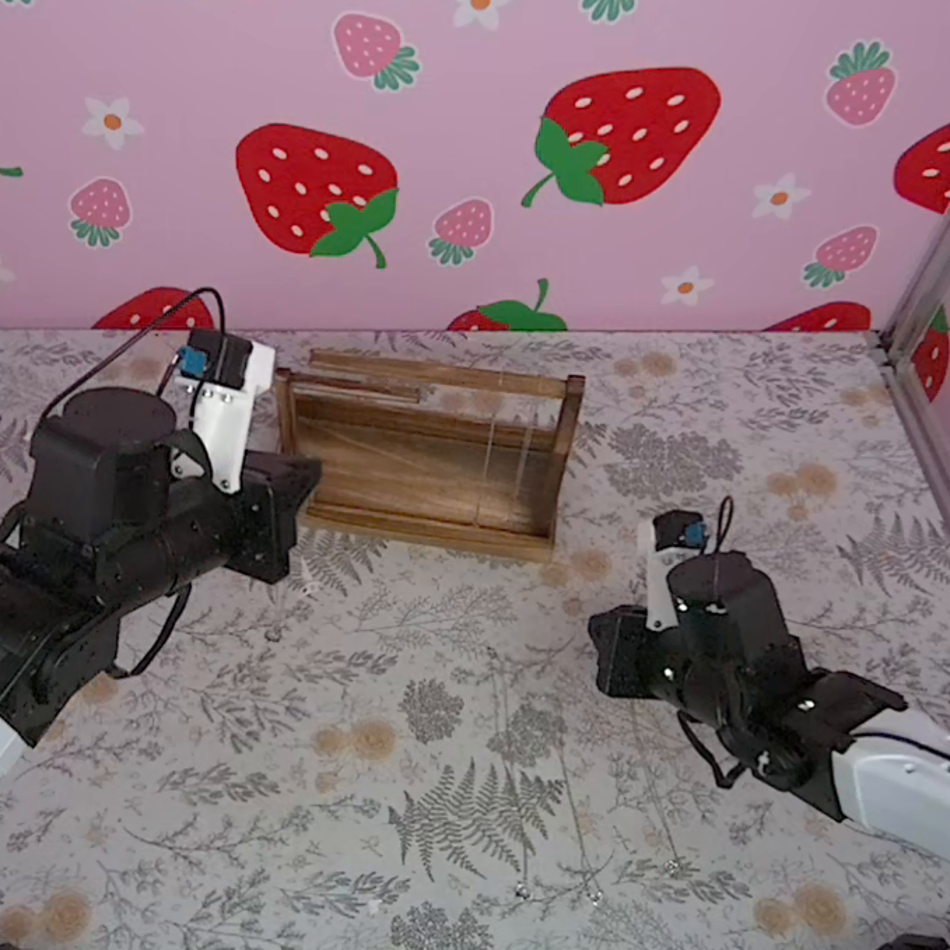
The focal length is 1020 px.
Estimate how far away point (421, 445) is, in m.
1.130
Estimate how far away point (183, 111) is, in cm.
105.0
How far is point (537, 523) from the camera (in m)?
1.034
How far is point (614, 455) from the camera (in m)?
1.135
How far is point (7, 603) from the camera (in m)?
0.486
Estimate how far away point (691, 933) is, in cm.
82.0
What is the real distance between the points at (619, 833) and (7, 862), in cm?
51.7
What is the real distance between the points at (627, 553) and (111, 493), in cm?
67.6
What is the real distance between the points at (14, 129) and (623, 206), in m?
0.657
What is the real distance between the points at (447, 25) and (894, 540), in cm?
69.5
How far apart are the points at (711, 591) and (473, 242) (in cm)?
61.8
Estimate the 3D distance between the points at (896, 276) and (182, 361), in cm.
98.4
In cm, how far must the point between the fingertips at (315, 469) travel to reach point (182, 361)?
15.3
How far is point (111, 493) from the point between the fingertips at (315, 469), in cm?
21.4
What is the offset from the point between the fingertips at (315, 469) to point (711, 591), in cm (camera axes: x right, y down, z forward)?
26.0, 7.8, -3.2
